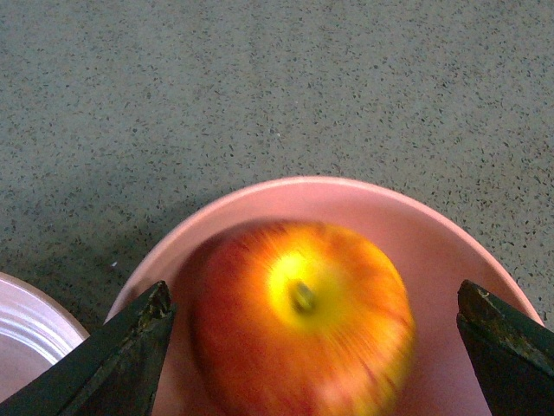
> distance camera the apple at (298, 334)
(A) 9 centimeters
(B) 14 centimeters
A
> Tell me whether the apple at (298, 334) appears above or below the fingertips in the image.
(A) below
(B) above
A
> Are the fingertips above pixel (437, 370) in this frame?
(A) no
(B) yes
B
